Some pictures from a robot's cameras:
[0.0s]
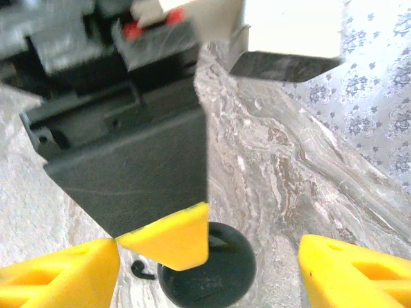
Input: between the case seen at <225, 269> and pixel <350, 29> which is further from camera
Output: pixel <350, 29>
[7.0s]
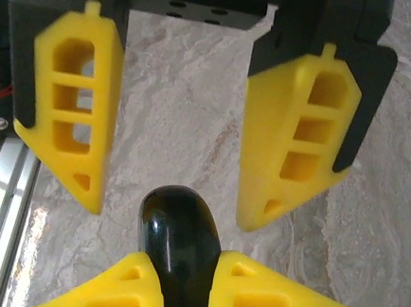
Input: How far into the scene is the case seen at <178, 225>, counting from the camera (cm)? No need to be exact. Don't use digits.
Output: nine centimetres
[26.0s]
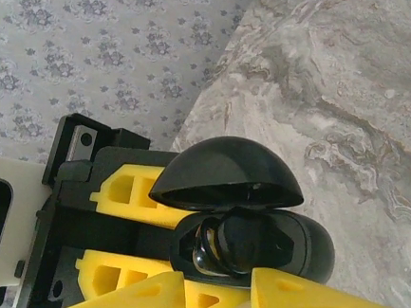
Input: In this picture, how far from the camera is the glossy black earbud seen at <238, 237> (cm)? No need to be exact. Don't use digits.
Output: nine centimetres
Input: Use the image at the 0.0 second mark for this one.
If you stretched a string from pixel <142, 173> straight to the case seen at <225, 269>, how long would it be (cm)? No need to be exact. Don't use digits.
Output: six centimetres
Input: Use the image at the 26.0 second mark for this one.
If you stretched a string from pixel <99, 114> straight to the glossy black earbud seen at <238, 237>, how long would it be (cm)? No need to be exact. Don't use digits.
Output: sixty-two centimetres
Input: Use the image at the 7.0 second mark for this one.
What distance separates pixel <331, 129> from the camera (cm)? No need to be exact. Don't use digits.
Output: eleven centimetres
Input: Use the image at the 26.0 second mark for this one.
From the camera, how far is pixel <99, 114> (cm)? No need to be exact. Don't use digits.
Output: sixty-seven centimetres
